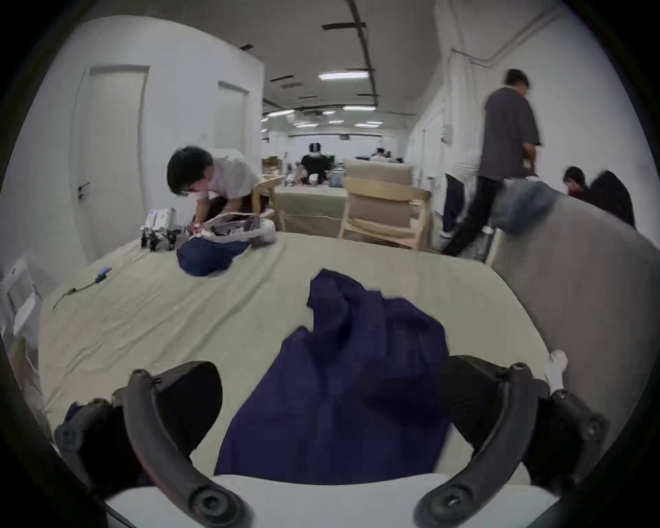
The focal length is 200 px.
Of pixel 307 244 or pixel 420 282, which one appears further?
pixel 307 244

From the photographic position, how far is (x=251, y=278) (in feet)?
1.711

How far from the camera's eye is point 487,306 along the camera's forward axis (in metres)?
0.431

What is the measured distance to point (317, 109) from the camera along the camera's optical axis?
6144mm

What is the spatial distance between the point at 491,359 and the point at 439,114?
496.1 centimetres

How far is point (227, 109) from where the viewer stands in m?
2.131

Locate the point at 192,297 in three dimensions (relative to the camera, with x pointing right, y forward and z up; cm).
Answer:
(-35.8, 42.5, -8.4)

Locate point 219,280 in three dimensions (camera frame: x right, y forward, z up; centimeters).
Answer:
(-31.7, 50.3, -4.4)

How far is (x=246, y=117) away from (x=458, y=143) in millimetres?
3614

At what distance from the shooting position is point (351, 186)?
1073 mm

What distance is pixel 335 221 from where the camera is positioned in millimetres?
1862

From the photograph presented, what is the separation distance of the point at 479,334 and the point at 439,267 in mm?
328

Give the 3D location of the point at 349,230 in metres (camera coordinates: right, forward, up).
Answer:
(0.136, 1.323, 0.233)

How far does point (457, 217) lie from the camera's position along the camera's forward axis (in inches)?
88.22

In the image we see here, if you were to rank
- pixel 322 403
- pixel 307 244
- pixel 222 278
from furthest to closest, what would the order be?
pixel 307 244 > pixel 222 278 > pixel 322 403

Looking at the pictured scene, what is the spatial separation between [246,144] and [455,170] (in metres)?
3.276

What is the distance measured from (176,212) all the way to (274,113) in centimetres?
841.0

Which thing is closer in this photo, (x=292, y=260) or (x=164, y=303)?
(x=164, y=303)

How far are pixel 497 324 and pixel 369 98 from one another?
28.306 ft

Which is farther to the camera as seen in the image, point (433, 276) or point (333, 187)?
point (333, 187)

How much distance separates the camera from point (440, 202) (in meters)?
3.362

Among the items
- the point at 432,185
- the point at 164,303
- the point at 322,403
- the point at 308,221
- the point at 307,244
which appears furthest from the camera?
the point at 432,185

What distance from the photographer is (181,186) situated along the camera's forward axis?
675mm
